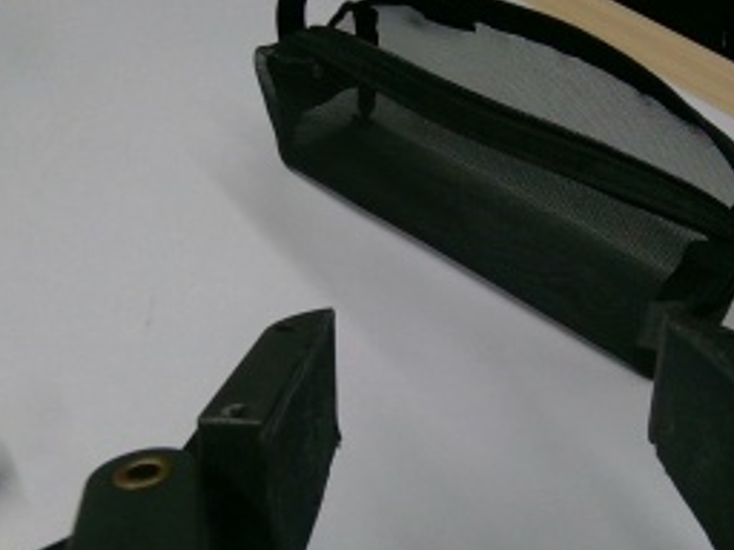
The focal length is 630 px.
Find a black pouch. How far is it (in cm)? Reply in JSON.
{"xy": [460, 110], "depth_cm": 20.5}
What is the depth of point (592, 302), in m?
0.23
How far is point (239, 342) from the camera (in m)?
0.23
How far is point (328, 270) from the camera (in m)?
0.25
